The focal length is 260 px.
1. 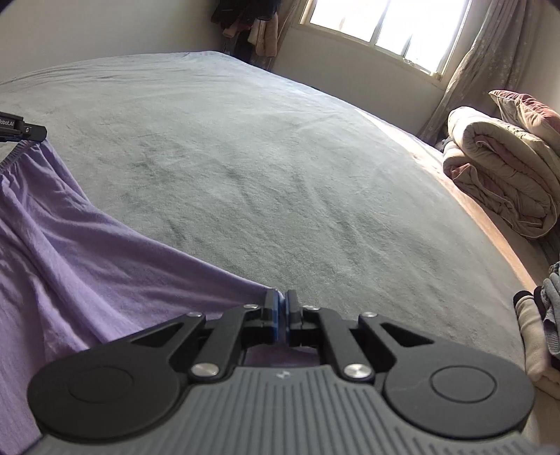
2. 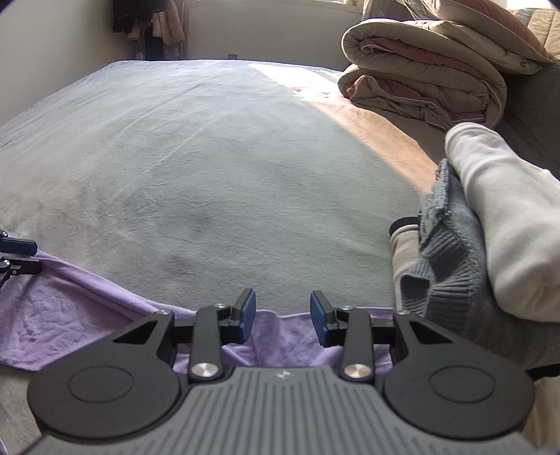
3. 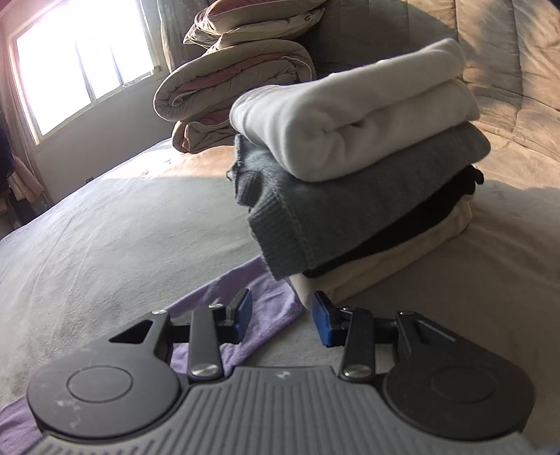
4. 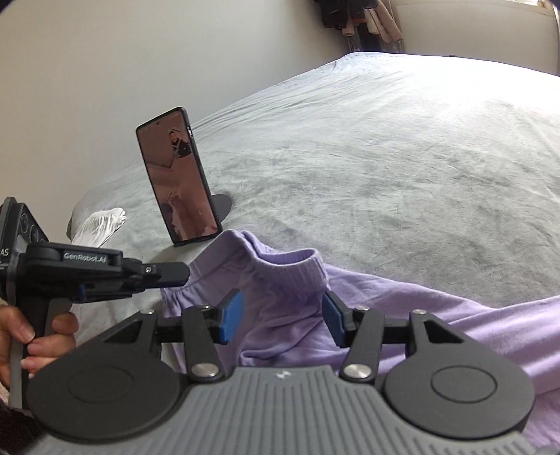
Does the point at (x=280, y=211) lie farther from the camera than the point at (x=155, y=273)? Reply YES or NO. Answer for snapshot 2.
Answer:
YES
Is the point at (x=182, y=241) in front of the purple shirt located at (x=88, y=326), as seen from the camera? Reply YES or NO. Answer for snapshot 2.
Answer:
NO
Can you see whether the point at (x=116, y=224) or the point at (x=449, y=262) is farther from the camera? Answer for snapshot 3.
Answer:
the point at (x=116, y=224)
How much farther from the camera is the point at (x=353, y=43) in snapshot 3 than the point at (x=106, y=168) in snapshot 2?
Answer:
260mm
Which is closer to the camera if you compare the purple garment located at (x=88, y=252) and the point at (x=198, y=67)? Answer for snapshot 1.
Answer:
the purple garment located at (x=88, y=252)
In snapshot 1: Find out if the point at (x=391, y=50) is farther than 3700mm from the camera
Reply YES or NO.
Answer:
NO
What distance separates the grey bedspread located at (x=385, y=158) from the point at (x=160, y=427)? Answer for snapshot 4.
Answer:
approximately 360mm
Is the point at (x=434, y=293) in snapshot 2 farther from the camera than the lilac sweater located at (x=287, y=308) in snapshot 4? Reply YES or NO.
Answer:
NO
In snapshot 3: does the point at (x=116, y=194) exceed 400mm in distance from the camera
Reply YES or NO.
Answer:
YES
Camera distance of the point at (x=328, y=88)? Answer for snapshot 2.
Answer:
approximately 723mm
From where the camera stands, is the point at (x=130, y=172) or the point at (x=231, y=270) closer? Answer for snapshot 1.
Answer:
the point at (x=231, y=270)
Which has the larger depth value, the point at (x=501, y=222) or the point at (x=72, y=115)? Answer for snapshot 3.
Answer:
the point at (x=72, y=115)
